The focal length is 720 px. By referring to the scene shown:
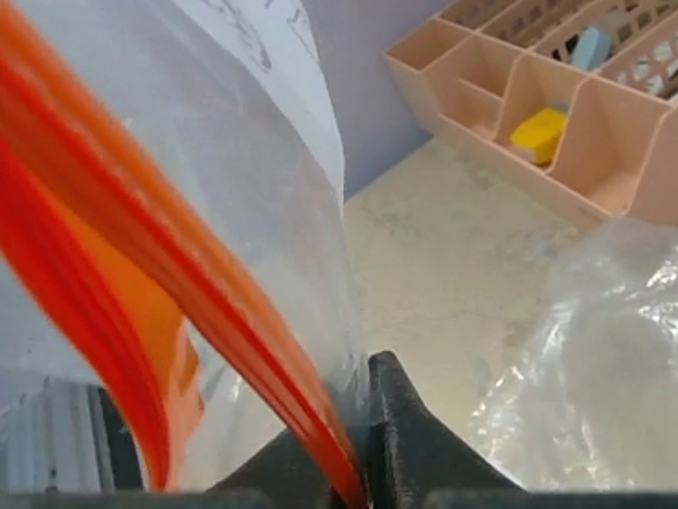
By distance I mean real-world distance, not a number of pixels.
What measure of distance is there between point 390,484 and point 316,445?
0.51 inches

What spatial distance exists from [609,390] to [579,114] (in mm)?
204

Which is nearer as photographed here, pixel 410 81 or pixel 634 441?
pixel 634 441

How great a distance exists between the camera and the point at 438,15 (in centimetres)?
70.0

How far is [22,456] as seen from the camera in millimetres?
677

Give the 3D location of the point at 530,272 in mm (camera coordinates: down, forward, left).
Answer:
(14, 525, -141)

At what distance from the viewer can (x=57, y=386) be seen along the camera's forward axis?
732 millimetres

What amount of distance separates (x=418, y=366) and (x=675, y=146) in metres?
0.23

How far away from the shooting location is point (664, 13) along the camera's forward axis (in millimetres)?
604

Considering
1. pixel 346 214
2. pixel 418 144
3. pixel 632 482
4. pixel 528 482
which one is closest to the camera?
pixel 632 482

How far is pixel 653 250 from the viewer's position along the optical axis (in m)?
0.48

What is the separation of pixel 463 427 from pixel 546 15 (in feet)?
1.31

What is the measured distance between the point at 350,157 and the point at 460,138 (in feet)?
0.45

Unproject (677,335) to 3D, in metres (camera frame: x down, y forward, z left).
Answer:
(0.049, 0.426, -0.205)

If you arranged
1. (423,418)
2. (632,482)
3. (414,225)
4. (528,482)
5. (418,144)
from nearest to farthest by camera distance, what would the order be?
(423,418)
(632,482)
(528,482)
(414,225)
(418,144)

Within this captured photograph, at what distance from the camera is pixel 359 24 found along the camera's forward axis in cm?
69.1

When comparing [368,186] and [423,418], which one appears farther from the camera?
[368,186]

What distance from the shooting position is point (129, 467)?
0.59 metres

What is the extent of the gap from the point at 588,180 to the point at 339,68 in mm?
276

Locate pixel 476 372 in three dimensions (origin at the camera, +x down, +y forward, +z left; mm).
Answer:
(80, 483, -93)

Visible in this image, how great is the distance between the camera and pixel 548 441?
418 mm

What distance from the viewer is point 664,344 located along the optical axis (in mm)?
426

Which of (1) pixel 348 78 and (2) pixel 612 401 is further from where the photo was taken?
(1) pixel 348 78
